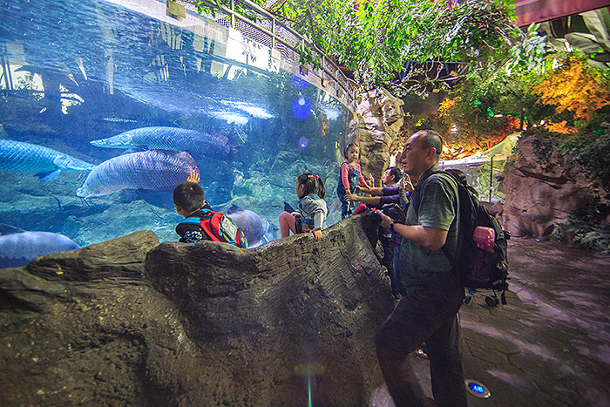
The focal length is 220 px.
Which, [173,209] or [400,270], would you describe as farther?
[173,209]

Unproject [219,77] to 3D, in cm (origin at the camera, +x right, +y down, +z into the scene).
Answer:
(-208, -306, 537)

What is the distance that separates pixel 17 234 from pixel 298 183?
4960 millimetres

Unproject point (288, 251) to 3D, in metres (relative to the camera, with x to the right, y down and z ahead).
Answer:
(-0.13, 0.39, 1.81)

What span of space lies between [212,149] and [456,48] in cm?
663

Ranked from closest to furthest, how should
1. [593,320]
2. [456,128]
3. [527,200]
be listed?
[593,320] < [527,200] < [456,128]

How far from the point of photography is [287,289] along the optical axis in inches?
70.2

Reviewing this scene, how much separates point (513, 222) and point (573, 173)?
2.14m

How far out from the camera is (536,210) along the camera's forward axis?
7.40 metres

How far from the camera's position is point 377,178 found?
27.2ft

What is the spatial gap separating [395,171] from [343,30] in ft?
14.4

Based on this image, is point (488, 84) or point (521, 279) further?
point (488, 84)

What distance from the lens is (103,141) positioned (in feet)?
18.3

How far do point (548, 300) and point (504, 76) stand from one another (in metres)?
7.72

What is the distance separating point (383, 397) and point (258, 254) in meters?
1.64

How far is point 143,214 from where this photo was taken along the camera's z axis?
20.8 ft

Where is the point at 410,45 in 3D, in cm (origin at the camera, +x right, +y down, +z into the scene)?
(265, -395, 555)

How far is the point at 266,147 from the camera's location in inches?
275

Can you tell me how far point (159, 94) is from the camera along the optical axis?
240 inches

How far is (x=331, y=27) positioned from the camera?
5402 mm

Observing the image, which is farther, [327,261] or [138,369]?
[327,261]

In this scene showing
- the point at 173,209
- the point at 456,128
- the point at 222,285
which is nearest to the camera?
the point at 222,285

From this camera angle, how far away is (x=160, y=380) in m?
1.17
